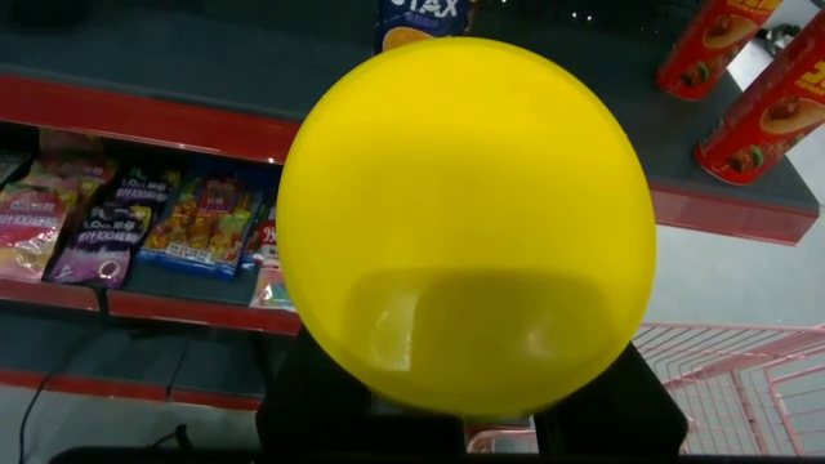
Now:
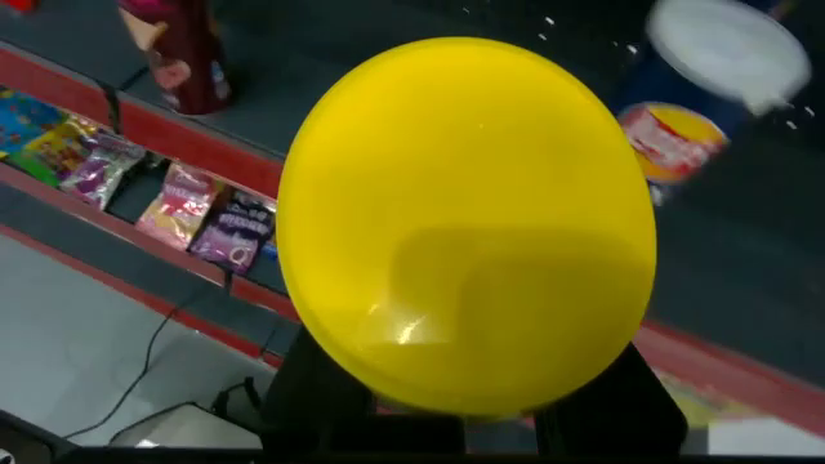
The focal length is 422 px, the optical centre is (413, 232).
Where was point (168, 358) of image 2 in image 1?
[50, 437]
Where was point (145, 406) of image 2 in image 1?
out of view
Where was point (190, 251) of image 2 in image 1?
[46, 280]
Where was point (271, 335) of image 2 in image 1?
[177, 367]
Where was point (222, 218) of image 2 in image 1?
[80, 237]
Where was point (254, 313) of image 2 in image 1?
[151, 353]
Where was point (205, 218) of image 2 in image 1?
[59, 241]
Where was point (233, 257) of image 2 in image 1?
[103, 272]
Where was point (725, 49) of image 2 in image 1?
out of view
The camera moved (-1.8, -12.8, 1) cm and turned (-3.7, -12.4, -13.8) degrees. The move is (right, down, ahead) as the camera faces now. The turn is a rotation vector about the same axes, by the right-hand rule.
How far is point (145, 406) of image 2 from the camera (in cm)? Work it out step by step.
Same point in image 1: out of view, so can't triangulate
Depth by eye ≈ 108.2 cm
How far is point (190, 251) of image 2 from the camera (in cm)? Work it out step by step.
Same point in image 1: (46, 280)
Lens distortion: small
Without the rotation = (46, 280) rotated by (3.7, 12.4, 13.8) degrees = (184, 182)
Shift in y = 182 − 251 = -69 px
Pixels from centre = 182 − 232 = -50 px
Depth = (focal length × move down − pixels from centre × move ahead) ÷ shift = (422 × (-12.8) − (-50) × 1) ÷ (-69) = (-5401.6 − (-50)) ÷ (-69) = -5351.6 ÷ (-69) = 77.6 cm
